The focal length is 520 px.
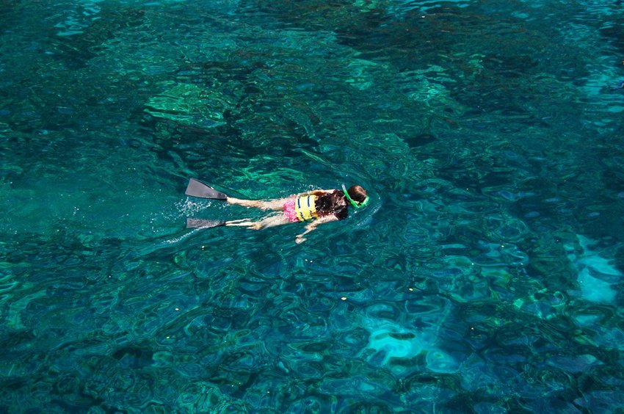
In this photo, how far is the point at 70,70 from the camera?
1093 centimetres

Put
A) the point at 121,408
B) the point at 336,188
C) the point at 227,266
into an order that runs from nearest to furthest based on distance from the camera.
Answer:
the point at 121,408 → the point at 227,266 → the point at 336,188

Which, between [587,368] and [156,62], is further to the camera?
[156,62]

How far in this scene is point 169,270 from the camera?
6434 mm

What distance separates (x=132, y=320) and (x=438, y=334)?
336 centimetres

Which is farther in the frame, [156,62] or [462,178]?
[156,62]

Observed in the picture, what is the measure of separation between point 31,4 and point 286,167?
10.9 metres

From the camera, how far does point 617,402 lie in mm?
4859

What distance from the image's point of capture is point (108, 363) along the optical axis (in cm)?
528

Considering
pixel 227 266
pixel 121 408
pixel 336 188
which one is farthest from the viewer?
pixel 336 188

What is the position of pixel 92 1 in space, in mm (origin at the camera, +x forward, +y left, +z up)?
(14914, 6235, 5859)

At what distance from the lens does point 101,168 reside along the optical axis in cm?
809

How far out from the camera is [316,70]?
11.0 m

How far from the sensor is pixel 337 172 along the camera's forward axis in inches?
320

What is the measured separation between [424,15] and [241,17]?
4744 millimetres

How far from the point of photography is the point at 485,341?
559 cm

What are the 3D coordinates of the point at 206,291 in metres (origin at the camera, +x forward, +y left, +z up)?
(6.16, 1.24, -1.00)

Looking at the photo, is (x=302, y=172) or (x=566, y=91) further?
(x=566, y=91)

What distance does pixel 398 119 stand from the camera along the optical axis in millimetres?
9406

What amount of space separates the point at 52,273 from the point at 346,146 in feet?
15.6

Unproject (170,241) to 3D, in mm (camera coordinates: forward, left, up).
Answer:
(6844, 1845, -455)

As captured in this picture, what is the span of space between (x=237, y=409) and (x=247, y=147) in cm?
475

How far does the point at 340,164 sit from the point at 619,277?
4099mm
